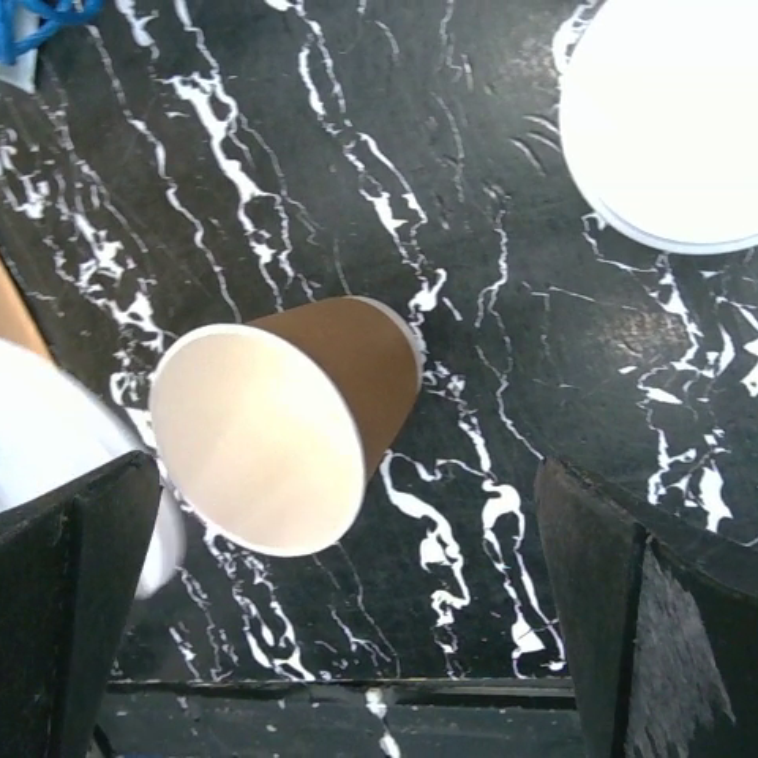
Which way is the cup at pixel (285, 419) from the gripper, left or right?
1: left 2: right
1

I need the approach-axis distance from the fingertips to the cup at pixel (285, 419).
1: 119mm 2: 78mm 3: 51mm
3

